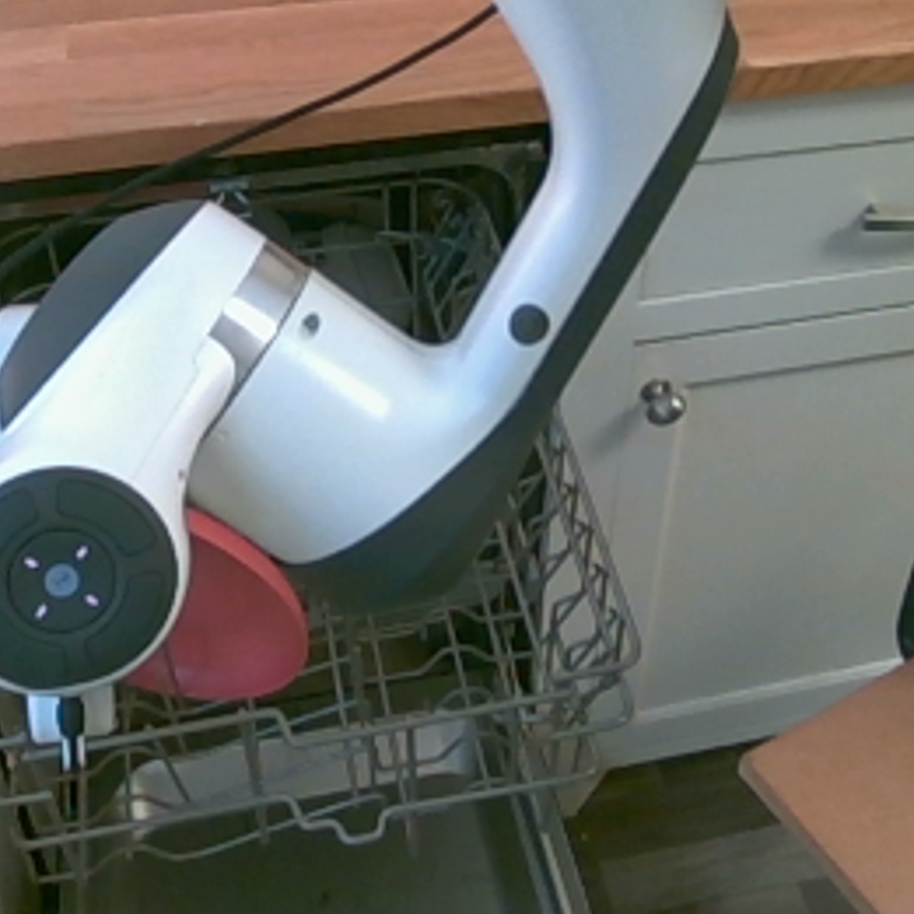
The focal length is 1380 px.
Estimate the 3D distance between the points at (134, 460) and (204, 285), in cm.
7.1
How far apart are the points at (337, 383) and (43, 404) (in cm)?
10.0
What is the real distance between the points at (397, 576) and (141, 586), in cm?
10.2
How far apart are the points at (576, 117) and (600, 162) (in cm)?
1.7
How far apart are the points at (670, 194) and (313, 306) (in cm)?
13.3
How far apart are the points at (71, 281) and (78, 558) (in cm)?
10.2
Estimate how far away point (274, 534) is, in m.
0.500
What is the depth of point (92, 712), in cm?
59.0
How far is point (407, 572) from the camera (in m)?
0.491
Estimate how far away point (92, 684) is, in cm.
58.9
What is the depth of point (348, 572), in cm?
49.8
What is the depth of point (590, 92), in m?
0.427
